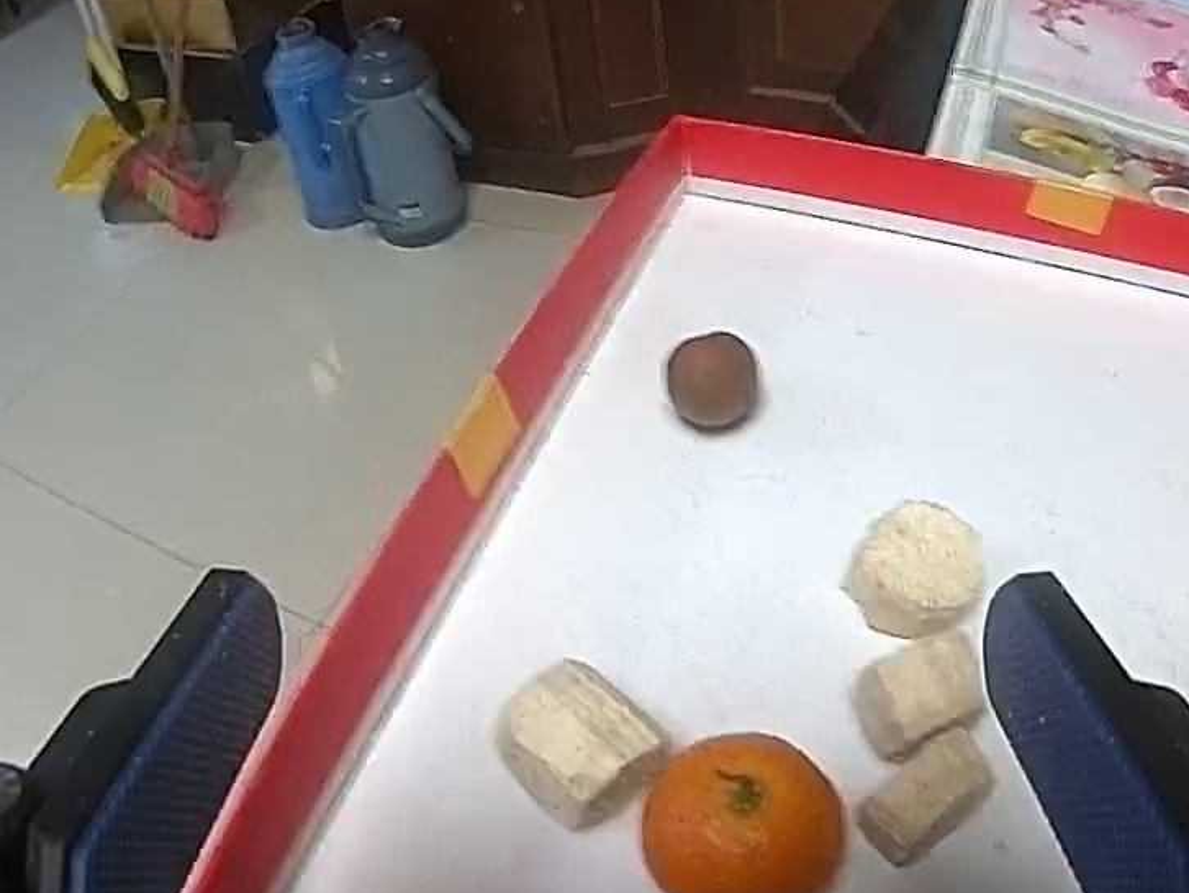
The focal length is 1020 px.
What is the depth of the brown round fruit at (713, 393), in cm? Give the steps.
Physical size ≈ 2.5 cm
Edges: (706, 333), (718, 434)
Apparent size = √((718 − 706)² + (434 − 333)²) = 102 px
Distance = focal length × physical size ÷ apparent size = 1020 × 2.5 ÷ 102 = 25.0 cm
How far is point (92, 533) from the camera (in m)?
1.247
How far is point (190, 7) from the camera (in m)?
1.862
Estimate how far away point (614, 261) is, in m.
0.286
